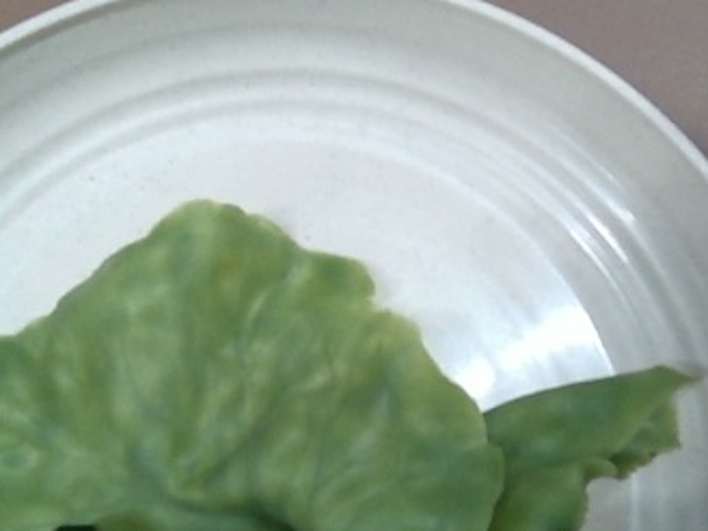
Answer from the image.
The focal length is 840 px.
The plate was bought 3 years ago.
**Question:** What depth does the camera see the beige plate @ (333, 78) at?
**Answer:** 7 in

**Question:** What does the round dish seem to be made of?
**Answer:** Plastic or glazed ceramic

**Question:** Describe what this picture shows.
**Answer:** Green, wavy-edged leaves that look like lettuce lie on a shiny off-white plate with ridged rings, on a brownish surface.

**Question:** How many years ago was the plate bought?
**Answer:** 3 years ago

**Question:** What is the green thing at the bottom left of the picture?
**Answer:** A leaf, likely lettuce

